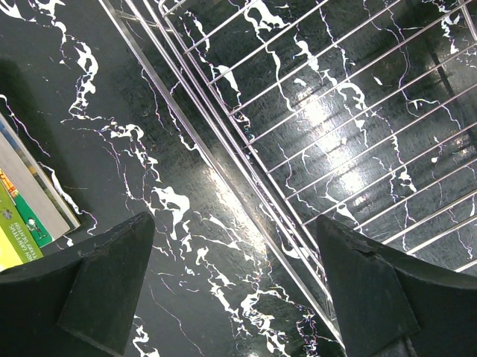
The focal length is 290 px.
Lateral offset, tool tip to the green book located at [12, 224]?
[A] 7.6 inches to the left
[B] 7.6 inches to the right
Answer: A
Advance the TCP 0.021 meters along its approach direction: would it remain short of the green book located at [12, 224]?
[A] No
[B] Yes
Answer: B
